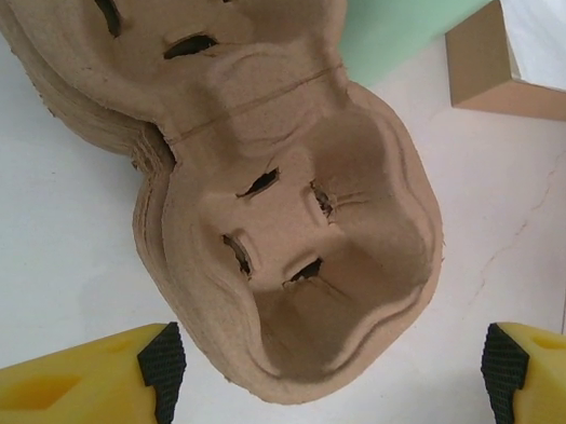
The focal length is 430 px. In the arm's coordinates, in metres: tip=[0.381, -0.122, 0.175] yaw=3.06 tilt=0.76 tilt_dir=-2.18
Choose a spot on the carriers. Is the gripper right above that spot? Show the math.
Carriers: at (302, 263)
Spot straight below the gripper: (264, 320)
Gap right in the picture: about 0.031 m
Gap up in the picture: about 0.019 m
Picture right, in the arm's axes = (cos(yaw), sin(yaw)) = (cos(3.06), sin(3.06)) = (-0.997, 0.082)
Picture up, in the arm's axes = (-sin(yaw), cos(yaw)) = (-0.082, -0.997)
Move = gap right * picture right + gap up * picture up = 0.031 * (-0.997, 0.082) + 0.019 * (-0.082, -0.997) = (-0.032, -0.016) m
Goal = tip + move = (0.381, -0.122) + (-0.032, -0.016) = (0.349, -0.138) m
Distance to move = sqrt((-0.032)^2 + (-0.016)^2) = 0.036 m
Lined up (within 0.02 m)? 0.036 >= 0.02, so no
